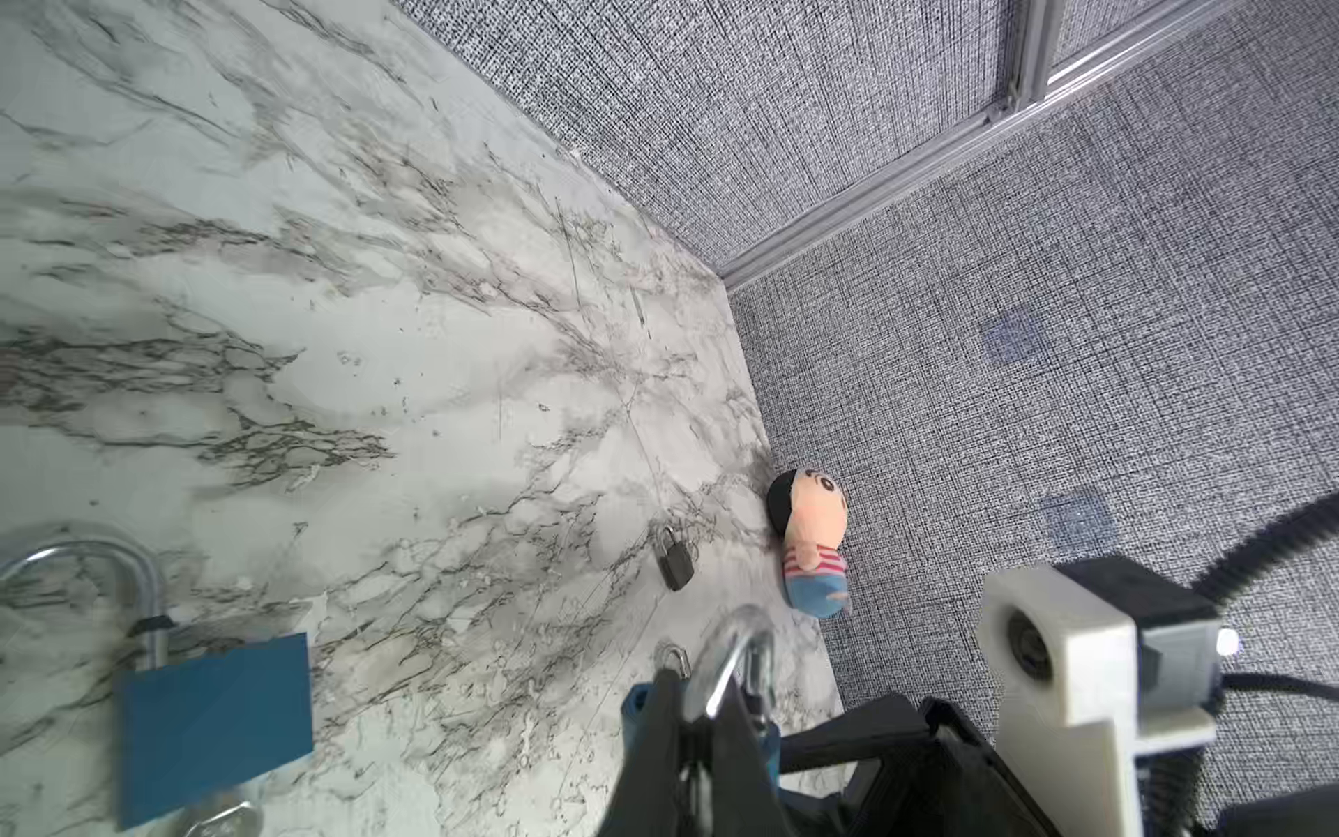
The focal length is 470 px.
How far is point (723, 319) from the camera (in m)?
0.73
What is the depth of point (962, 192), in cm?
68.0
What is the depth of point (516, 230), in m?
0.37
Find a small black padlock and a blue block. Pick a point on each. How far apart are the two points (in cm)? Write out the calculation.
Small black padlock: pixel (676, 559), depth: about 39.7 cm
Blue block: pixel (216, 716), depth: about 14.7 cm
Gap in the image plane: about 14.0 cm
Depth gap = 39.7 - 14.7 = 25.0 cm
Distance = sqrt(gap in the image plane^2 + depth gap^2) = sqrt(14.0^2 + 25.0^2) = 28.7 cm
